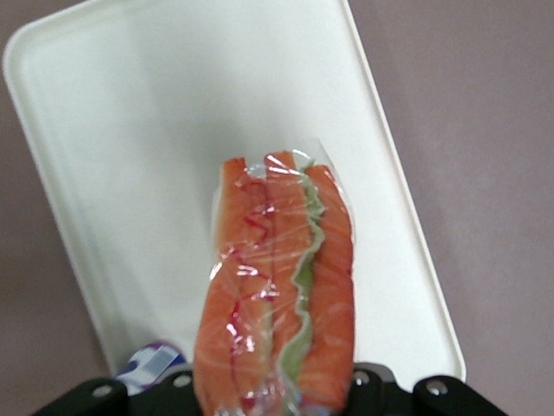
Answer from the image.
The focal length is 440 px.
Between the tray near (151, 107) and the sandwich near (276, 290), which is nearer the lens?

I'd say the sandwich.

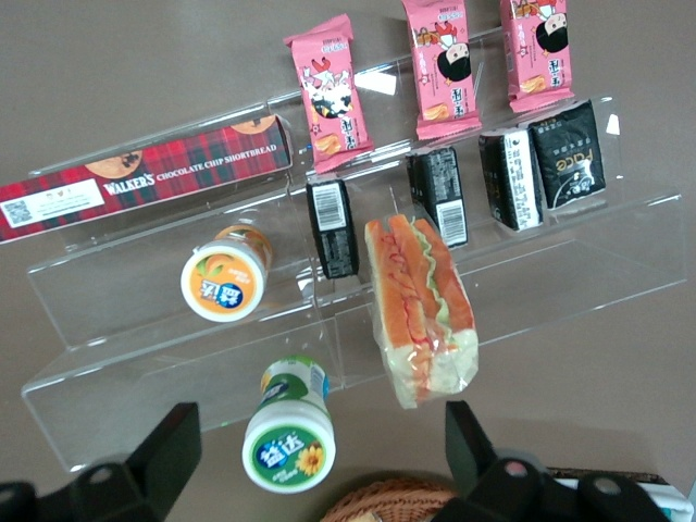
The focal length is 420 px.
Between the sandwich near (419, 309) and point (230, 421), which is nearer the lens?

I'd say the sandwich near (419, 309).

